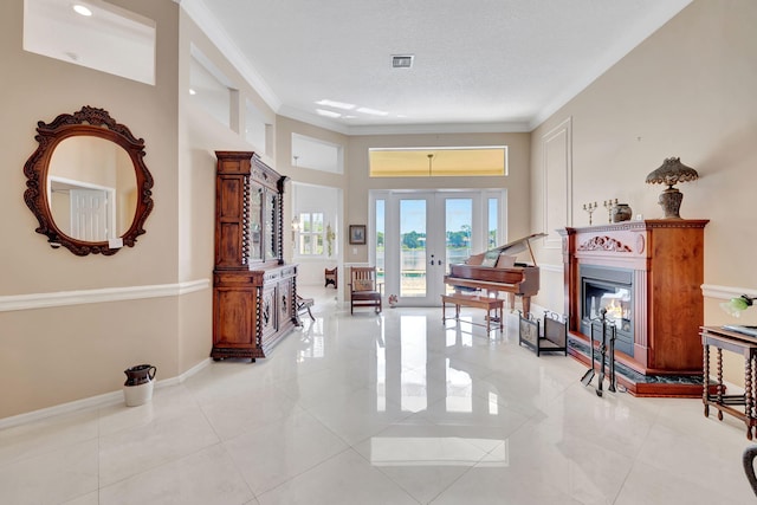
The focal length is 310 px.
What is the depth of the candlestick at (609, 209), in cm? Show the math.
Endpoints: (616, 198), (609, 222)
Physical size ≈ 32.8 cm
Apparent size = √((616 - 609)² + (222 - 198)²) = 25 px
Depth = focal length × physical size / apparent size = 310 × 32.8 / 25 = 406.7 cm
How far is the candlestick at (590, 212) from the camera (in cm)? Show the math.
Endpoints: (590, 202), (590, 225)
Physical size ≈ 33.3 cm
Apparent size = 225 - 202 = 23 px
Depth = focal length × physical size / apparent size = 310 × 33.3 / 23 = 448.8 cm
